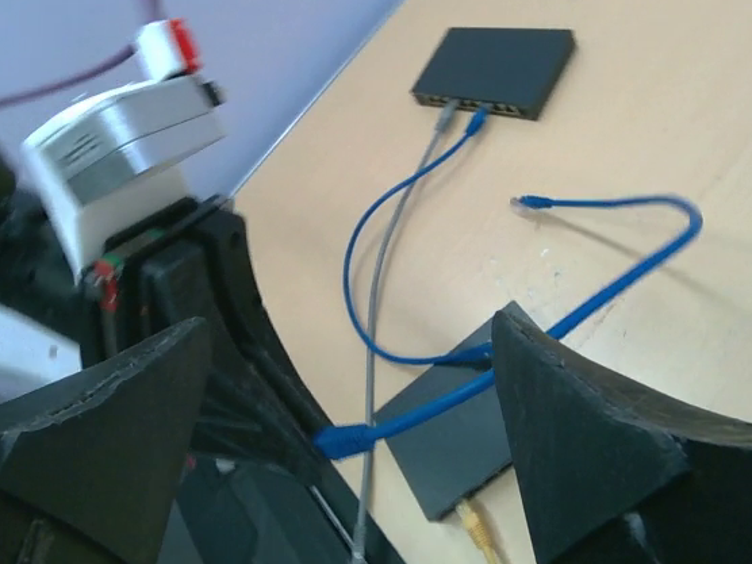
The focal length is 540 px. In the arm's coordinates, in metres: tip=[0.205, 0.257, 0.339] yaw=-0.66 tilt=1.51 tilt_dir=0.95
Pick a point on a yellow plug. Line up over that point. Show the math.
Yellow plug: at (471, 522)
Going straight down, the gripper lands at: (571, 511)
Offset right in the picture ≈ -0.068 m
Offset up in the picture ≈ -0.004 m
Picture right, in the arm's axes = (cos(yaw), sin(yaw)) = (cos(-0.66), sin(-0.66)) = (0.790, -0.613)
Picture up, in the arm's axes = (-sin(yaw), cos(yaw)) = (0.613, 0.790)
Move = offset right · picture right + offset up · picture up = -0.068 · (0.790, -0.613) + (-0.004) · (0.613, 0.790) = (-0.056, 0.039) m
New position = tip + move = (0.205, 0.257) + (-0.056, 0.039) = (0.149, 0.296) m
Length of the move = √((-0.056)² + 0.039²) = 0.068 m
Lined up before moving (within 0.02 m)? 0.068 ≥ 0.02, so no
